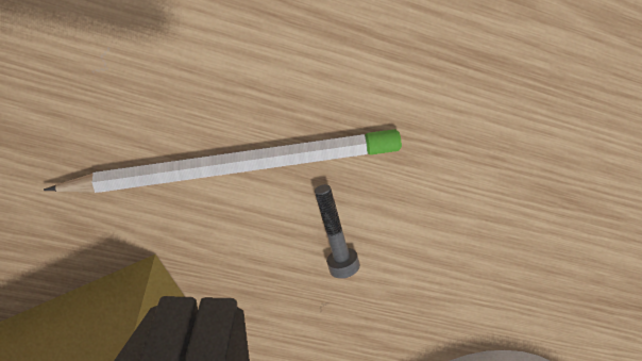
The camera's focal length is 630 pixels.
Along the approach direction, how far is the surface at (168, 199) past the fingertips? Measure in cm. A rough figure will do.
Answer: 9 cm forward.
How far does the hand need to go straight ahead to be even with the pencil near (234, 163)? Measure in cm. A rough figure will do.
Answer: 9 cm forward.
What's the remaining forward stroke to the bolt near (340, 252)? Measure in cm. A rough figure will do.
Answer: Approx. 9 cm.
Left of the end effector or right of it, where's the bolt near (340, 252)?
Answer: Confirmed: right.
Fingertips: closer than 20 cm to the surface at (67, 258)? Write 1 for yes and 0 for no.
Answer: 1
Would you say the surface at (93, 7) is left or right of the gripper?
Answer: Confirmed: left.
